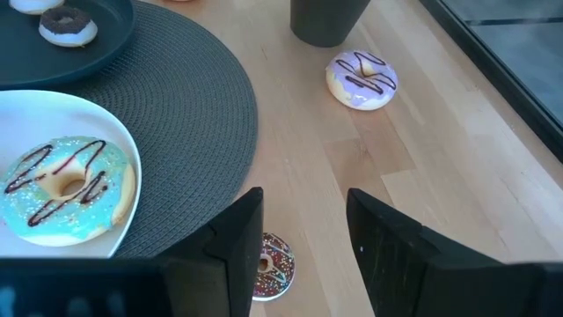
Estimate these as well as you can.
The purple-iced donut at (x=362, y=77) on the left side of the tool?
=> no
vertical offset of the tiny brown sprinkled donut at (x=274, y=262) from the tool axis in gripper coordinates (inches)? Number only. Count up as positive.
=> -4
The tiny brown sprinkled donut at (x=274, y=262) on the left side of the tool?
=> yes
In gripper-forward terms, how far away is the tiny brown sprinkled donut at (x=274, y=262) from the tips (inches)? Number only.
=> 3
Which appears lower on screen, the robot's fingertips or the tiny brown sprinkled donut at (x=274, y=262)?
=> the tiny brown sprinkled donut at (x=274, y=262)
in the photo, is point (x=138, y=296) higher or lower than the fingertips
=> lower
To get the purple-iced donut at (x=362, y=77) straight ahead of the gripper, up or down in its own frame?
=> up
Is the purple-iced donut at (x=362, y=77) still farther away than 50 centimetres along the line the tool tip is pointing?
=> no
